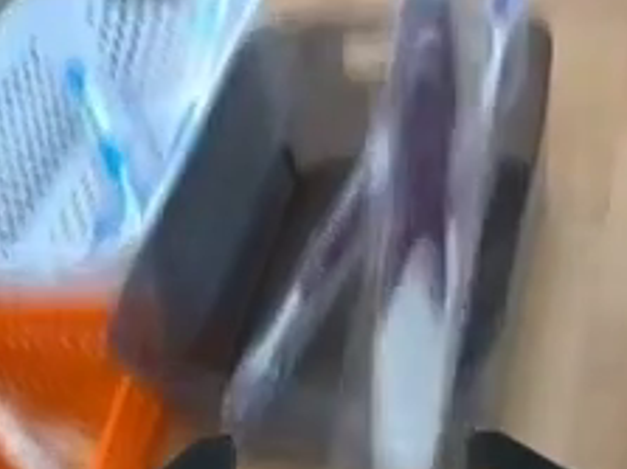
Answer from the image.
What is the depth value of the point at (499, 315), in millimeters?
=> Roughly 336 millimeters.
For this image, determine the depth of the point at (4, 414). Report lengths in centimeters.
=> The camera is 36.4 centimeters from the point at (4, 414).
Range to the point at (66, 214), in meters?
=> Approximately 0.493 meters.
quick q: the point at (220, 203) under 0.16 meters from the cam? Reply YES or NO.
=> NO.
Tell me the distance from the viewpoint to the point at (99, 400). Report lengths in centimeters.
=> 39.5 centimeters.
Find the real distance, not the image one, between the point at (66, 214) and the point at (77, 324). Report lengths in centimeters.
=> About 13.2 centimeters.
